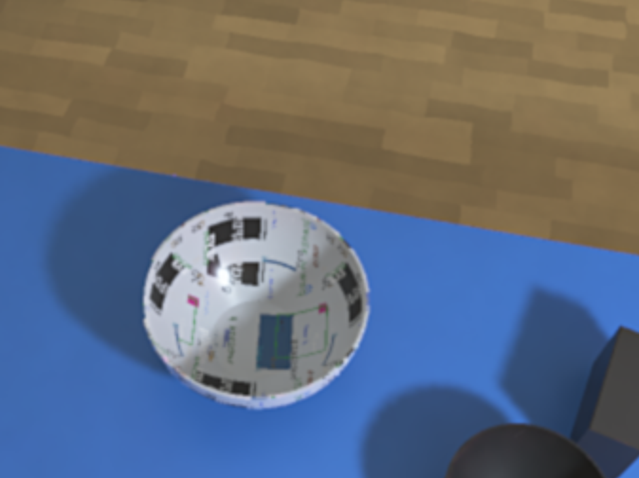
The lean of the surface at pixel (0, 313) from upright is 90 degrees.
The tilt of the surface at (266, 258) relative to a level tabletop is 48 degrees.
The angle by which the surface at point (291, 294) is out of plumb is 53 degrees.
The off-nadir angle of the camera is 34 degrees.
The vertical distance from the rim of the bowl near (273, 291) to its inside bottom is 5.6 centimeters.
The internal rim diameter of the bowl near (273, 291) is 12.8 centimeters.
